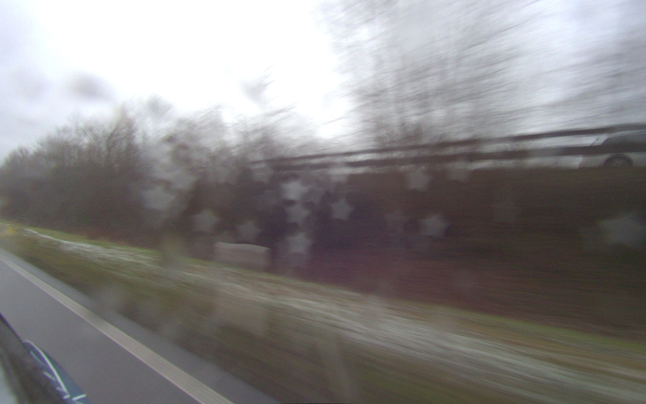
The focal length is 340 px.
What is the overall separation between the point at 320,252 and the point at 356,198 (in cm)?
248

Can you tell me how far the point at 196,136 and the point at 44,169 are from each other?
92.6ft

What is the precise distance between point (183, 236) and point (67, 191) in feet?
62.0

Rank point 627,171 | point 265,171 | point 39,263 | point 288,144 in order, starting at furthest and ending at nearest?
point 265,171 → point 288,144 → point 39,263 → point 627,171

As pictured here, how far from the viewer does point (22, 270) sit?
825 centimetres

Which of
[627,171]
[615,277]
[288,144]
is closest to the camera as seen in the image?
[615,277]

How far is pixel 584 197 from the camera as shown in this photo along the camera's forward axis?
23.0ft

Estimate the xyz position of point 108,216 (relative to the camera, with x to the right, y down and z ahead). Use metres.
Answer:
(-14.66, 1.06, 23.48)

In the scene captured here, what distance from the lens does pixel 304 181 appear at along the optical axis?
11118 mm

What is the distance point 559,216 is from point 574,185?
81cm

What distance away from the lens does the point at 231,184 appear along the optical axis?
1288cm

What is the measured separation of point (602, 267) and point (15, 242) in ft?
66.1

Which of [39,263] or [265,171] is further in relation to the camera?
[265,171]

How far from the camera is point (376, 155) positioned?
11.3 m

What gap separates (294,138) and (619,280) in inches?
361

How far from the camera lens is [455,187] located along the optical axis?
799 centimetres

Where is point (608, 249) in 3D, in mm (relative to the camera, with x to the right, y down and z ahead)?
(5567, 906, 6430)

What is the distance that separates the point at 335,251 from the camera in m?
10.1

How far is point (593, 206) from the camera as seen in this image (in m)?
6.96

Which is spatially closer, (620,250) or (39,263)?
(620,250)

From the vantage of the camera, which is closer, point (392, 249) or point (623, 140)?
point (623, 140)

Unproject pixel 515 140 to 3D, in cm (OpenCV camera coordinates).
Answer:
(388, -116, 660)

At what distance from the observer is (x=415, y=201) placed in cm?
889
